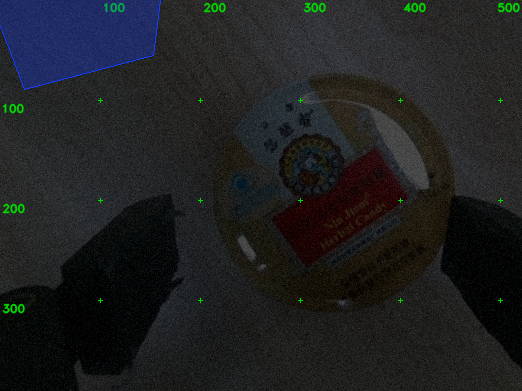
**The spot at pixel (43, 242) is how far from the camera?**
approximately 13.2 centimeters

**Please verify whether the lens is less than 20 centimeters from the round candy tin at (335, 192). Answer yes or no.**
yes

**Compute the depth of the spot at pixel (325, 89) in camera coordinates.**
approximately 9.6 centimeters

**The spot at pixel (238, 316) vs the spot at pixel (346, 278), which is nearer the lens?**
the spot at pixel (346, 278)

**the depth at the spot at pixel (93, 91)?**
approximately 12.3 centimeters

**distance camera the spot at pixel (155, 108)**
approximately 12.2 centimeters

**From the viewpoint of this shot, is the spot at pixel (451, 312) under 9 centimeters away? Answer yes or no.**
no

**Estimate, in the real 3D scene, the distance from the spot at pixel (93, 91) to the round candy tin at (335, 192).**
approximately 8.8 centimeters

